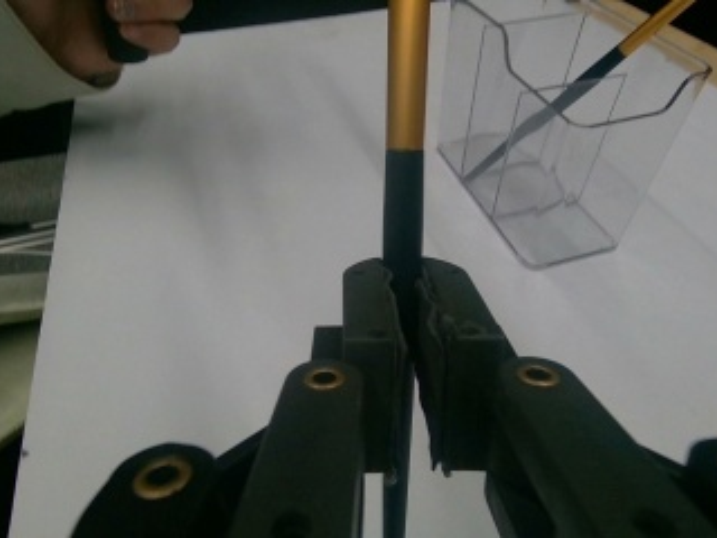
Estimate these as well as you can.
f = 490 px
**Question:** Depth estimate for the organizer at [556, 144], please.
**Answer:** around 20.9 cm

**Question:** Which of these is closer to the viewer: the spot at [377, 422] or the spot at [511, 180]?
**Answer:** the spot at [377, 422]

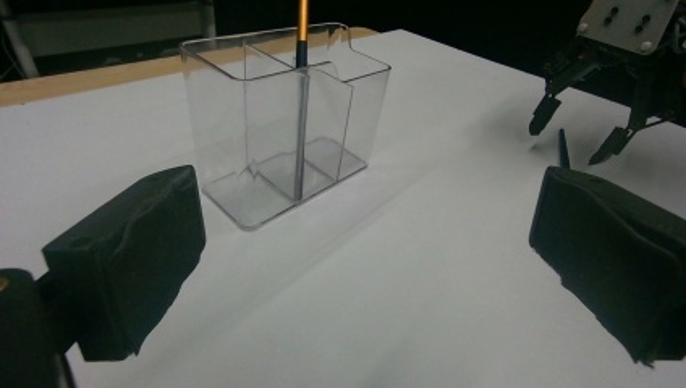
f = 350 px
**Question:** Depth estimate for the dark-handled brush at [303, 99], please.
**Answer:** around 19.8 cm

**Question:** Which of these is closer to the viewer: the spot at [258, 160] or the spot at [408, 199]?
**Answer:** the spot at [258, 160]

